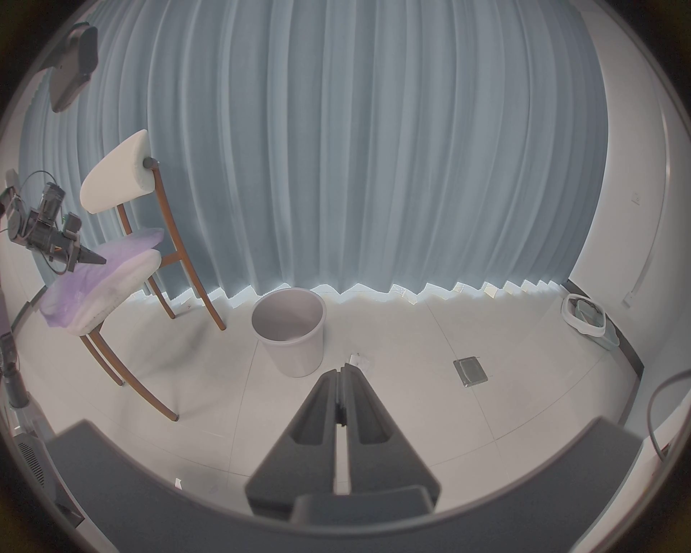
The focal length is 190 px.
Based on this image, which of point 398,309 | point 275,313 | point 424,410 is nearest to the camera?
point 424,410

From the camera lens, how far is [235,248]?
0.762 metres

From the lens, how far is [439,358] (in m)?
0.595

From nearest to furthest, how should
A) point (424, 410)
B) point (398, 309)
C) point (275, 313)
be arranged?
point (424, 410), point (275, 313), point (398, 309)

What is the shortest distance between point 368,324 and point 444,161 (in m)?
0.691

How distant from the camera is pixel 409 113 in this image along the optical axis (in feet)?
1.551

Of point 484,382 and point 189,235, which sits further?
point 189,235

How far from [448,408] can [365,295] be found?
58.1 centimetres

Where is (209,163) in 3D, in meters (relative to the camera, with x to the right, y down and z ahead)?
(-0.503, -0.423, 0.527)

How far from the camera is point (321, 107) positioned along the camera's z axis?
1.599 ft

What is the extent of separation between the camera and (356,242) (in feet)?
2.563

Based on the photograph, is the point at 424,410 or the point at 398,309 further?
the point at 398,309

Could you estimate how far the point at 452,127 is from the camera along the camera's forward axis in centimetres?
48.3

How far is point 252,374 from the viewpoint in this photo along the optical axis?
54.2cm

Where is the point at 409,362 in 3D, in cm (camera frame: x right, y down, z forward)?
(22.3, 29.2, 59.3)

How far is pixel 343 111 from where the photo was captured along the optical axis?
18.67 inches

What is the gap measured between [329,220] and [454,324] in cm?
68.2

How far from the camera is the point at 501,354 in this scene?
0.573 metres

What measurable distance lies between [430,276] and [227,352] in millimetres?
959

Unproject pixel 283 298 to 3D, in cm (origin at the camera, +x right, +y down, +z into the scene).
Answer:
(-20.0, 6.7, 58.9)

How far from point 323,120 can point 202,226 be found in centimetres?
59.7

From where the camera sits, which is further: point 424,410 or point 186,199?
point 186,199

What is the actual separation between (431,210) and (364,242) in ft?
1.006
